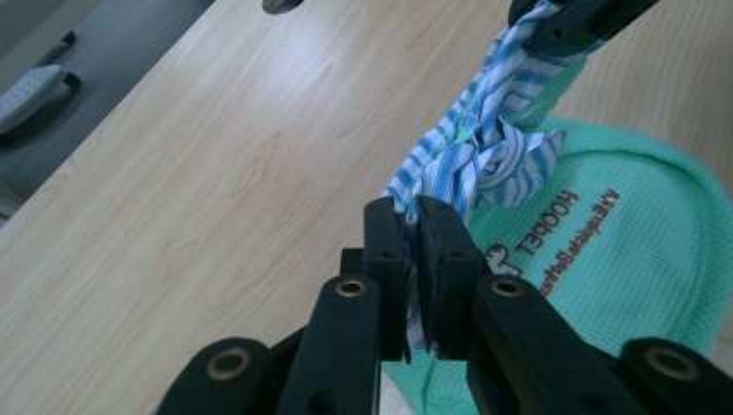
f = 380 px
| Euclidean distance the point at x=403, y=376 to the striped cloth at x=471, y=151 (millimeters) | 127 |
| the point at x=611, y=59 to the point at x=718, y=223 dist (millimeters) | 119 |
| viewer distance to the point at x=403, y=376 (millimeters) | 181 |
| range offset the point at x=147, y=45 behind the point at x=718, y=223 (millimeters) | 1171 |
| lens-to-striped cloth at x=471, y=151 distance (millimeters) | 99 |
